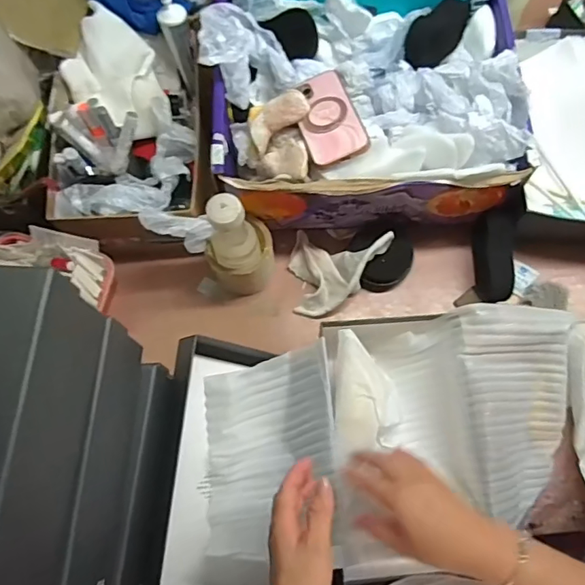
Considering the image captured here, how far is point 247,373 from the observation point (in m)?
0.59

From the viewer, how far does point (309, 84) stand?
26.80 inches

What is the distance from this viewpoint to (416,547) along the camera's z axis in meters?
0.41

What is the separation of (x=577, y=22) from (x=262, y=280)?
2.188 feet

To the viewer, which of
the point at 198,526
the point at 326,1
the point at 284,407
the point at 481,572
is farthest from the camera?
the point at 326,1

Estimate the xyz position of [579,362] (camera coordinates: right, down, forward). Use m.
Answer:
(0.367, 0.090, 0.611)

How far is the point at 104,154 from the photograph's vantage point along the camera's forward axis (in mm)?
695

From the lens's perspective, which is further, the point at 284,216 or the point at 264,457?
the point at 284,216

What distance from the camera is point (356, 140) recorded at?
0.62 meters

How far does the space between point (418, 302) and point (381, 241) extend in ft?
0.35

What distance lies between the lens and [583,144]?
0.76 m

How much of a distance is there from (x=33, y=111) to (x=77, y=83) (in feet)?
0.24

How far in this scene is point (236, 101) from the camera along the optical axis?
2.189 ft

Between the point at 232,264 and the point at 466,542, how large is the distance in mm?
412

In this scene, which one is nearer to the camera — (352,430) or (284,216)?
(352,430)

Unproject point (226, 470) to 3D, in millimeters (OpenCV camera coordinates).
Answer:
(-75, 204, 565)

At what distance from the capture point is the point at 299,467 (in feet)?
1.57

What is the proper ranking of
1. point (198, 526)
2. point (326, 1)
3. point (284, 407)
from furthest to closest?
point (326, 1)
point (284, 407)
point (198, 526)

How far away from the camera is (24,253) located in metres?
0.68

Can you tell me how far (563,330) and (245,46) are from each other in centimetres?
53.4

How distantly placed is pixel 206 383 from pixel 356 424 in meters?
0.18

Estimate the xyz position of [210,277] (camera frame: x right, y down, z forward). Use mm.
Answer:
(-117, -20, 729)

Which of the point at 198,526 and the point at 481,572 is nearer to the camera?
the point at 481,572
